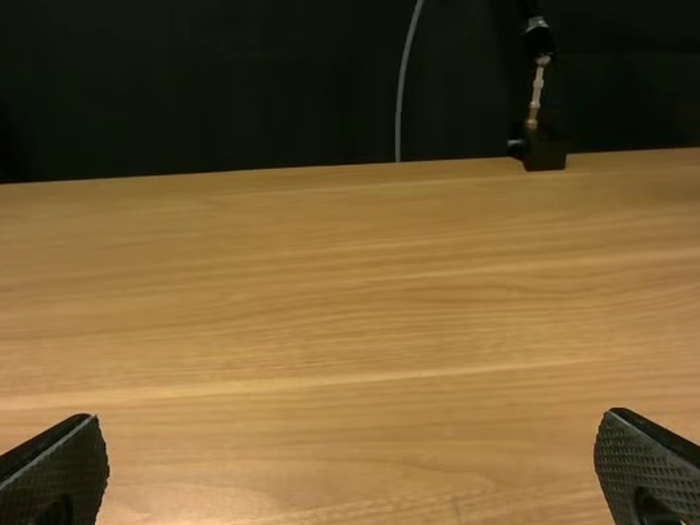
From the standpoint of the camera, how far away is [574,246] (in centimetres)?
43.9

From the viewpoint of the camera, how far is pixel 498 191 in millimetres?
534

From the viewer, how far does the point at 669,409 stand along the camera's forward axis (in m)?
0.286

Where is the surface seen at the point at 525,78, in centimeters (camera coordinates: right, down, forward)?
(22.6, -23.8, 66.5)

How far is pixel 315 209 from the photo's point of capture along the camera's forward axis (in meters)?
0.508

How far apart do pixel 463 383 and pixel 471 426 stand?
0.108 ft

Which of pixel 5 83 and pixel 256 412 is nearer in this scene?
pixel 256 412

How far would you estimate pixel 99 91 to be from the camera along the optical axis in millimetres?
626

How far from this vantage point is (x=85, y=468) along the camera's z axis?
7.5 cm

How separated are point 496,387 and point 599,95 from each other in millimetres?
553

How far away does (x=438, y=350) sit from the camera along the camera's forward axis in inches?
13.03

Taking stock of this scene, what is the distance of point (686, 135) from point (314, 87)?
1.739 feet

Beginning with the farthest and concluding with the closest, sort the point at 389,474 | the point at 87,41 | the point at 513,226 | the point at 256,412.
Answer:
the point at 87,41 → the point at 513,226 → the point at 256,412 → the point at 389,474

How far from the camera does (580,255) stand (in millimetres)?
426

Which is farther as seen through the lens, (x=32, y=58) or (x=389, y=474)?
(x=32, y=58)

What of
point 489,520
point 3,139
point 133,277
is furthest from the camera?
point 3,139

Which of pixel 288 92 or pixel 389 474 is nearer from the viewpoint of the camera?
pixel 389 474

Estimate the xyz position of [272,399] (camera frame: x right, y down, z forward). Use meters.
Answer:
(-0.045, 0.079, 0.298)

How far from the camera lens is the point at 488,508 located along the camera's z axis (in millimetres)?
238

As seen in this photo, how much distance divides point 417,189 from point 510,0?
27.6cm

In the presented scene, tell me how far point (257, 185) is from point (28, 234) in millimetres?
226

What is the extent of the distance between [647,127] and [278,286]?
611 mm

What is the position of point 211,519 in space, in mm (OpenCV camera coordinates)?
(-64, 118, 236)
